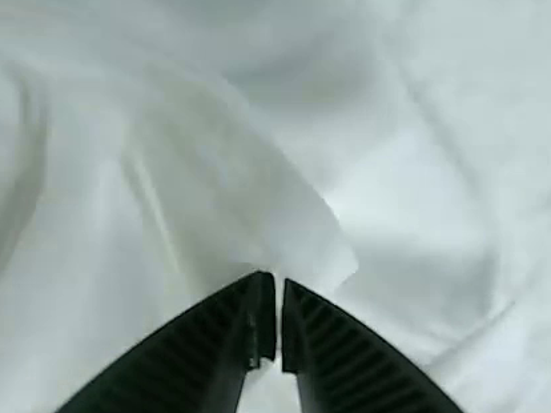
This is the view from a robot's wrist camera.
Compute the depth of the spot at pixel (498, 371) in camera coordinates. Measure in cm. Close to 18.1 centimeters.
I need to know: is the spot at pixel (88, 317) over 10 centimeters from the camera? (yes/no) yes
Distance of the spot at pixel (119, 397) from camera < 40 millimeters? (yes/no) no
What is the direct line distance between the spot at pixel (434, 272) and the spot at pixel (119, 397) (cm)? Roughly 10.5 centimeters in a straight line.
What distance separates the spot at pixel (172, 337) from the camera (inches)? It's roughly 4.4 inches from the lens.
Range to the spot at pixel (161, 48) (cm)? Maybe 15.4 centimeters.
